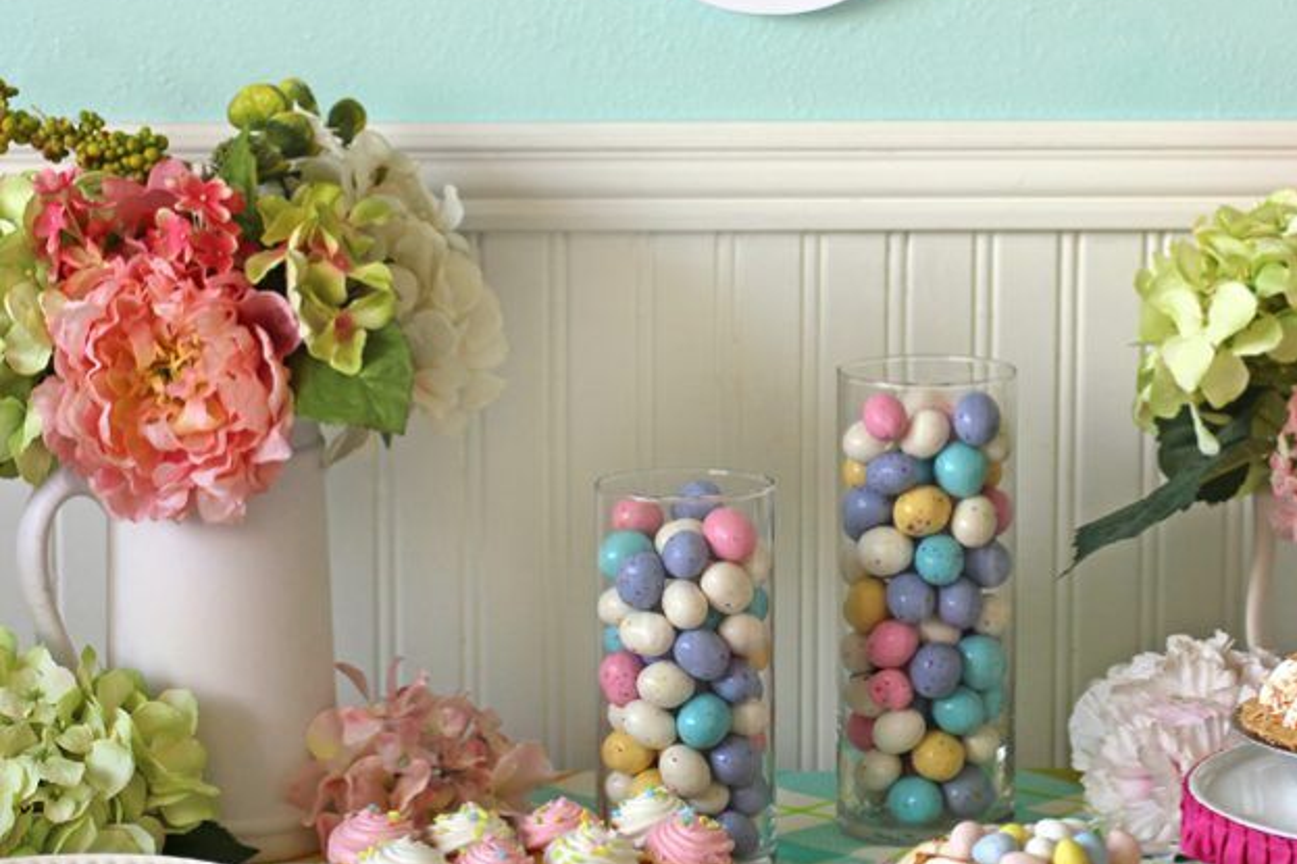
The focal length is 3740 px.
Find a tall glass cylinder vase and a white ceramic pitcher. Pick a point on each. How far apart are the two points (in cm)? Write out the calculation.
Tall glass cylinder vase: pixel (925, 592), depth ≈ 178.8 cm
White ceramic pitcher: pixel (219, 629), depth ≈ 176.4 cm
Gap in the image plane ≈ 33.5 cm
Depth gap = 178.8 - 176.4 = 2.4 cm
Distance = √(gap in the image plane² + depth gap²) = √(33.5² + 2.4²) = 33.6 cm
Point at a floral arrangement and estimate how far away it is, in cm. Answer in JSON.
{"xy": [411, 756], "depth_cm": 176.0}
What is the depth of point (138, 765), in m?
1.713
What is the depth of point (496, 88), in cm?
198.0
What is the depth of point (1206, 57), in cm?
198.7
